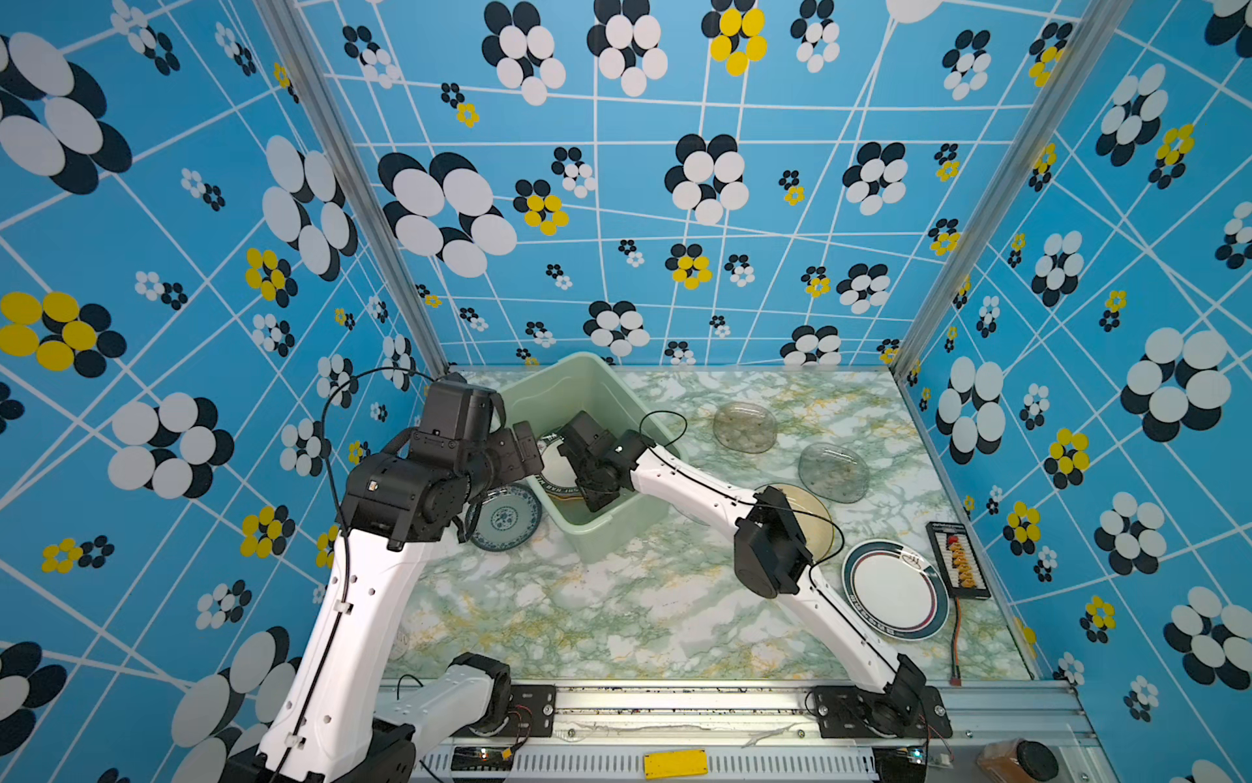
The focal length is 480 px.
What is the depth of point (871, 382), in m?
1.198
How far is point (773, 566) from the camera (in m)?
0.611
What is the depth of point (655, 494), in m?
0.689
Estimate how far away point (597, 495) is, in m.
0.869
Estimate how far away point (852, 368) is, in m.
1.259
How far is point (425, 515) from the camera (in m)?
0.403
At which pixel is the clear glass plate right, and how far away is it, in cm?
(834, 472), 103.8 cm
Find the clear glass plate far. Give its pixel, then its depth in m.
(745, 427), 1.114 m
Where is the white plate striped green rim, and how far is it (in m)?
(883, 577), 0.911 m
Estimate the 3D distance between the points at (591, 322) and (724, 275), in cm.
33.4
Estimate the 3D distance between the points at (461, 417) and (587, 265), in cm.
68.5
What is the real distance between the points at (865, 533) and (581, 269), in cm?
80.4
